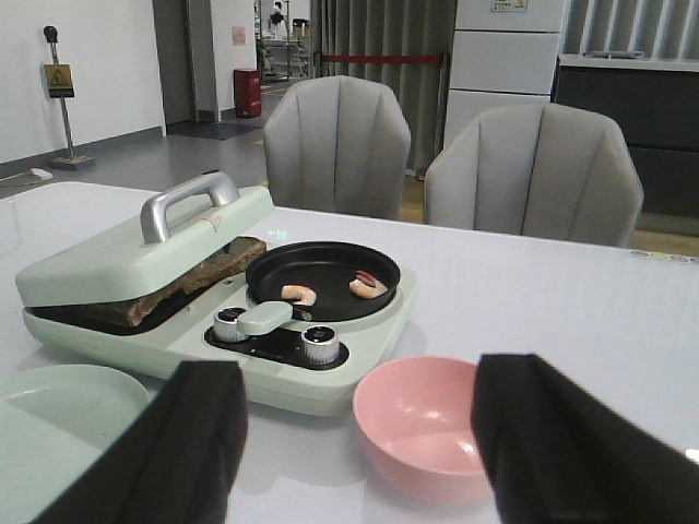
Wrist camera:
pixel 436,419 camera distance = 45 centimetres.
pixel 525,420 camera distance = 9 centimetres.
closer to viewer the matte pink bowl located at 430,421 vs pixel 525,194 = The matte pink bowl located at 430,421.
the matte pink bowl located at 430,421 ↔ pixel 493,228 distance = 98 centimetres.
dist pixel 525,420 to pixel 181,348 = 42 centimetres.
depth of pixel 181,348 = 47 centimetres.
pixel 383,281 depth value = 59 centimetres.
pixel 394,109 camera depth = 178 centimetres.
